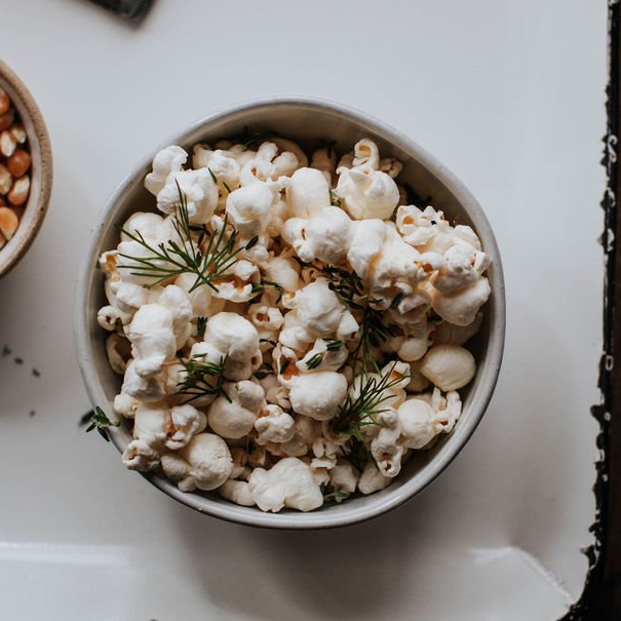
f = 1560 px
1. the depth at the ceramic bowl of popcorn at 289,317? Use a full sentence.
From the viewpoint of this photo, the ceramic bowl of popcorn at 289,317 is 0.449 m away.
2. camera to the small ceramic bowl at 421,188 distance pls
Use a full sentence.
The depth of the small ceramic bowl at 421,188 is 0.474 m.
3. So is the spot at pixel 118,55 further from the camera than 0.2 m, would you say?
yep
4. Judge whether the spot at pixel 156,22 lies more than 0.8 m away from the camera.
nope
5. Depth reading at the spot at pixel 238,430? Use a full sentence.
The camera depth at the spot at pixel 238,430 is 0.450 m.
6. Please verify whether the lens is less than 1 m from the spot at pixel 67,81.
yep
